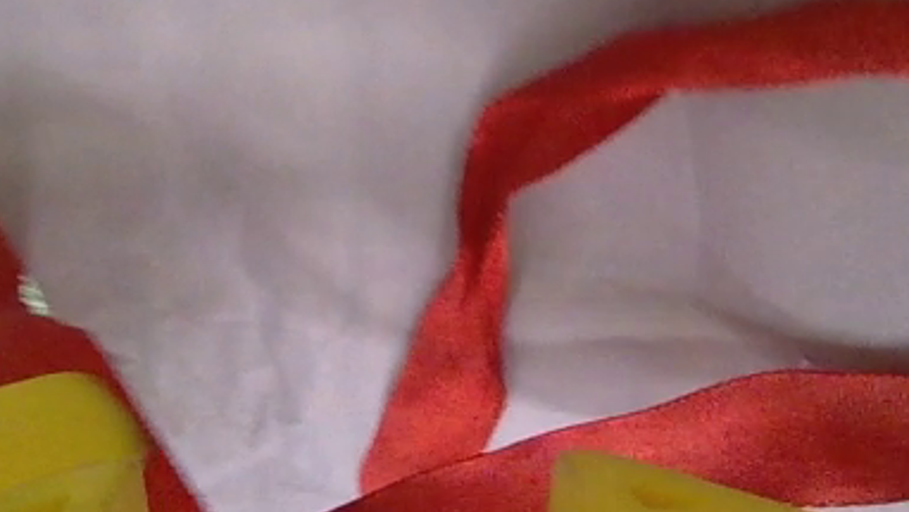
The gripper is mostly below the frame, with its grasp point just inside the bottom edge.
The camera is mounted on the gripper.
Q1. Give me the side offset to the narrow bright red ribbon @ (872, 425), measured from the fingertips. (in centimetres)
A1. Looks like 6.9 centimetres right.

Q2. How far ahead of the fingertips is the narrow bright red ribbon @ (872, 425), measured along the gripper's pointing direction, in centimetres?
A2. The narrow bright red ribbon @ (872, 425): 2.4 centimetres.

